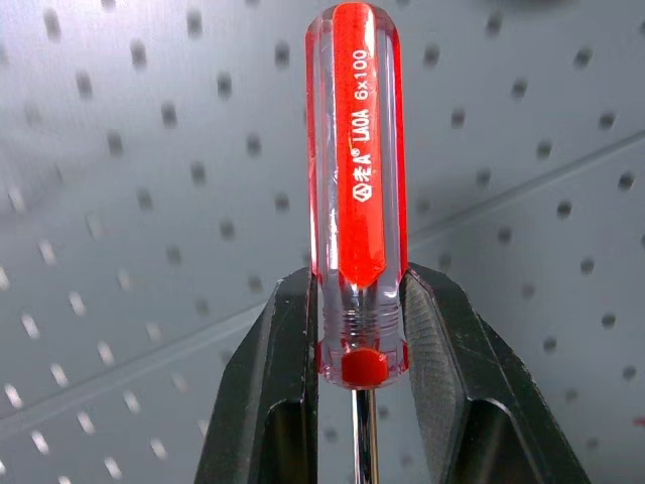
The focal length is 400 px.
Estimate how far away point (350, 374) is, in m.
0.10
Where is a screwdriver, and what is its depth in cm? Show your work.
Pixel: (355, 100)
Edges: (311, 245), (406, 242)
Apparent size = √((406 - 311)² + (245 - 242)²) = 95 px
Real size ≈ 2.3 cm
Depth = focal length × real size / apparent size = 400 × 2.3 / 95 = 9.7 cm
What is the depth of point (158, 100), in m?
0.17
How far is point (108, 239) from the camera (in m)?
0.18
